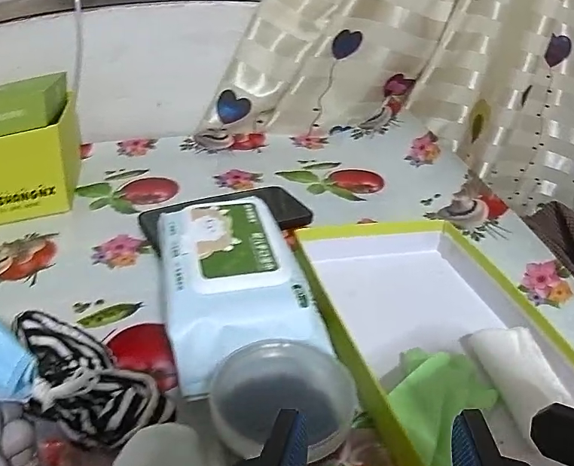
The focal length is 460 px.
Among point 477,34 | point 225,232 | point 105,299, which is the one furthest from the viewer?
point 477,34

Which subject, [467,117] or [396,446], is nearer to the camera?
[396,446]

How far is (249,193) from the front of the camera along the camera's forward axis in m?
0.49

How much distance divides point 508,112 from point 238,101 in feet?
1.27

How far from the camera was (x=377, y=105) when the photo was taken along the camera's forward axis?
0.66 meters

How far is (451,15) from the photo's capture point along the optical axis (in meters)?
0.56

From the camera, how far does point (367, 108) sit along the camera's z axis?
659 mm

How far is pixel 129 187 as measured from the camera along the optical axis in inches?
20.04

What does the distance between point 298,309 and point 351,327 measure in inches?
3.20

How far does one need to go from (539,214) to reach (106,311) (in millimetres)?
684

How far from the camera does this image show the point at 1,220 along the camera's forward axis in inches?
16.91

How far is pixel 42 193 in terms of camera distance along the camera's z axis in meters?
0.44

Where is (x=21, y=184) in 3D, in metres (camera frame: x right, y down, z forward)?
(-0.276, -0.059, 0.422)

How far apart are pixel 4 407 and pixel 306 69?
51.2 centimetres

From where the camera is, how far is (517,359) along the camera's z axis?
27.9cm

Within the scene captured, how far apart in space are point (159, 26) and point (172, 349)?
467 millimetres

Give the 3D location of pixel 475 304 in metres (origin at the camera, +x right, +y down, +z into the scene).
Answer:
(0.159, 0.059, 0.366)

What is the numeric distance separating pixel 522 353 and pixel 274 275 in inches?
7.09

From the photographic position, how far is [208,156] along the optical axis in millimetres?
594

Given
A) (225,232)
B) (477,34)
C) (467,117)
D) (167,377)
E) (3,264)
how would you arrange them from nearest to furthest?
(167,377), (225,232), (3,264), (477,34), (467,117)

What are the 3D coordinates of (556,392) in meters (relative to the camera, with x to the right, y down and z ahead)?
(0.172, 0.100, 0.249)

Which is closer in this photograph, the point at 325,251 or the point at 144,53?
the point at 325,251

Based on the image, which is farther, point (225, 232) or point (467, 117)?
point (467, 117)
